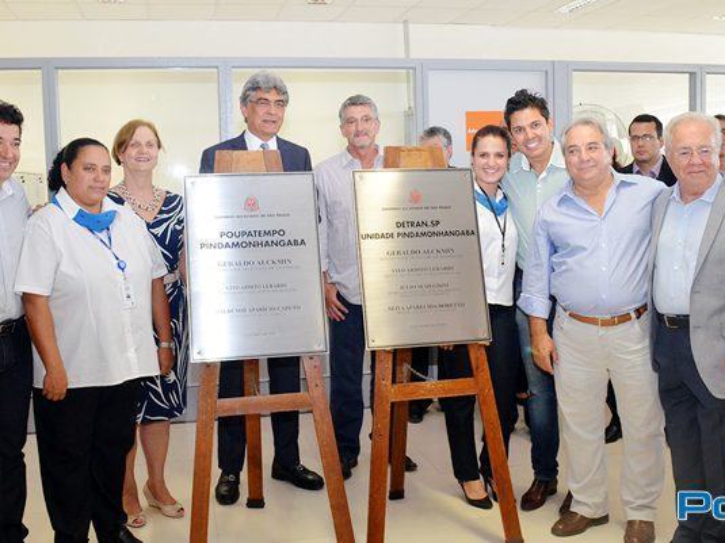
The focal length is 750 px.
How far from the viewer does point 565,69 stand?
5461mm

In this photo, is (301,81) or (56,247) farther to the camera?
(301,81)

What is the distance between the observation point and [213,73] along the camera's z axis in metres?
5.55

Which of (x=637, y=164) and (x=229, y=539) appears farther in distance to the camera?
(x=637, y=164)

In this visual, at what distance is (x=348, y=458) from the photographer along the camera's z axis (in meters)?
3.90

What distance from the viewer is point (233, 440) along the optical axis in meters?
3.55

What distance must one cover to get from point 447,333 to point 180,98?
368cm

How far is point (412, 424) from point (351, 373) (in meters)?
1.22

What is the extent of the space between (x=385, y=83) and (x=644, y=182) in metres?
3.36

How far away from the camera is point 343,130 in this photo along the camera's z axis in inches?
148

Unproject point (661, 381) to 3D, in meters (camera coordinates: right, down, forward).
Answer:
(1.09, 0.40, 2.76)

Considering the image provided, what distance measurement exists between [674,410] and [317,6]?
697 centimetres

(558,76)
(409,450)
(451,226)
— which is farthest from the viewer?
(558,76)

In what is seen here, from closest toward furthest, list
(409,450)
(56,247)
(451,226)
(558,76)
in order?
(56,247)
(451,226)
(409,450)
(558,76)

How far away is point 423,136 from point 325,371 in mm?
1772

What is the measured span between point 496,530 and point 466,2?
690 centimetres

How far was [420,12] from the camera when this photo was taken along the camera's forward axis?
902 centimetres

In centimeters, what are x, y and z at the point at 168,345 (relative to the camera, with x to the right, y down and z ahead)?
(-79, 31, 307)

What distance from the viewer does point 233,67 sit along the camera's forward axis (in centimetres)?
512

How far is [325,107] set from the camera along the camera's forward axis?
6584mm

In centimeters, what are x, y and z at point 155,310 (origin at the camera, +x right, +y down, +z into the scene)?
(-83, 16, 300)

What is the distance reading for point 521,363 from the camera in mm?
3563

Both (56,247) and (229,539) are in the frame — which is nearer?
(56,247)
